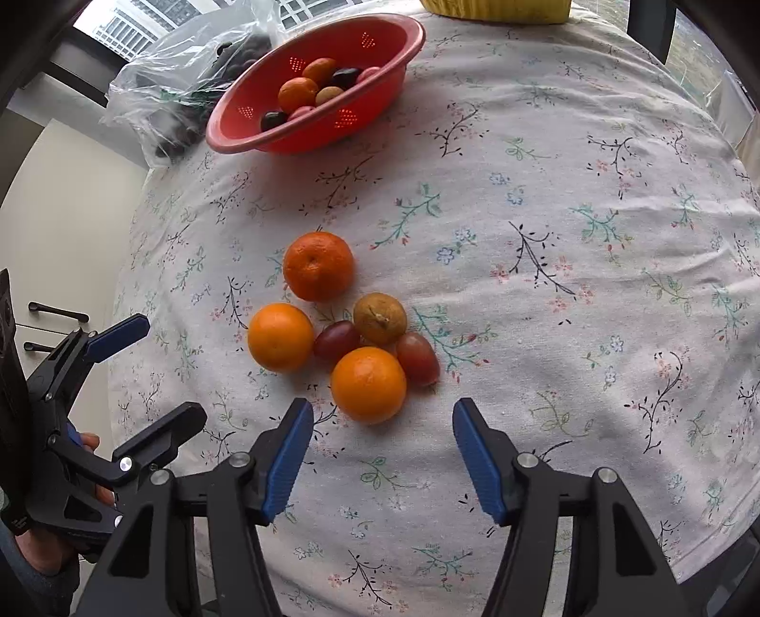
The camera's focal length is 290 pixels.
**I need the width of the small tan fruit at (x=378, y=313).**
23 millimeters

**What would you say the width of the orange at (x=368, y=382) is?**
35 millimeters

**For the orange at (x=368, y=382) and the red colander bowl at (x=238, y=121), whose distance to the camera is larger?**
The red colander bowl

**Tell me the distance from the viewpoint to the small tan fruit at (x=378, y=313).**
134 millimeters

